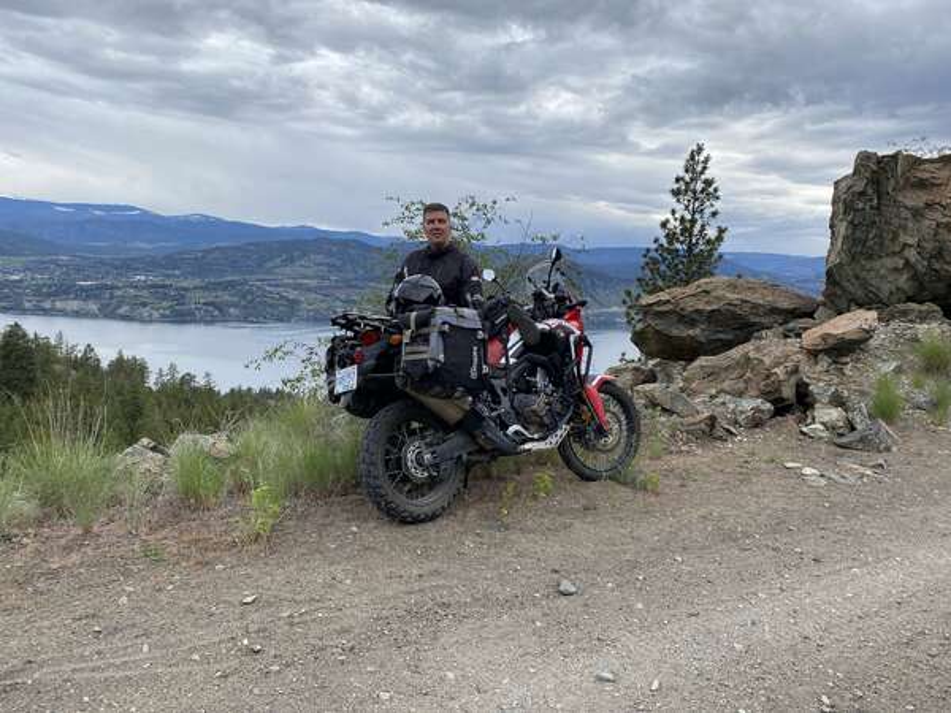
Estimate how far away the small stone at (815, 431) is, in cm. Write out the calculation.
Edges: (798, 430), (831, 433)
True size ≈ 34.5 cm
Size in pixels = sqrt((831 - 798)^2 + (433 - 430)^2) = 33 px
Focal length ≈ 740 px
Distance from the camera = focal length * true size / size in pixels = 740 * 34.5 / 33 = 773.6 cm
